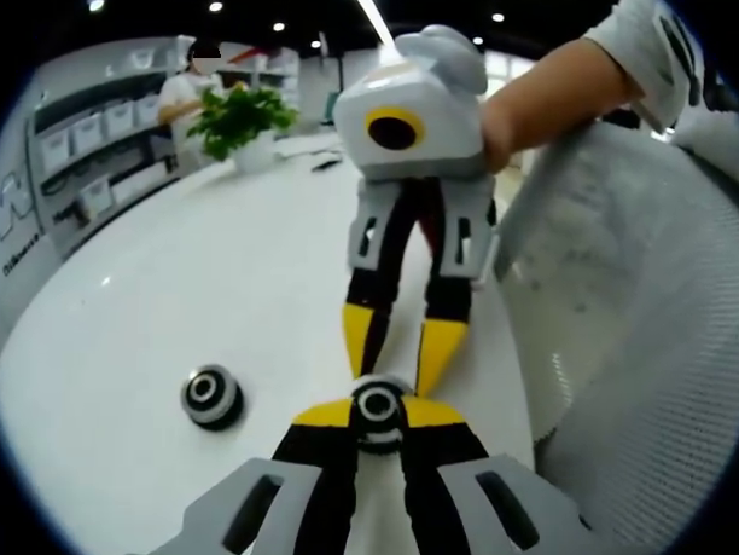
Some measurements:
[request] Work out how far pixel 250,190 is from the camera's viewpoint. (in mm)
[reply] 526
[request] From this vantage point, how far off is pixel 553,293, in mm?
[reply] 190
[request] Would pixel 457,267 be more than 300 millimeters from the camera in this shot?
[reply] No.
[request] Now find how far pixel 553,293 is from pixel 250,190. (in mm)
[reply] 596
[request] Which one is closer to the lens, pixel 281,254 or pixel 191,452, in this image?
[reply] pixel 191,452
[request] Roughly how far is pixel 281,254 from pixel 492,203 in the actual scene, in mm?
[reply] 228
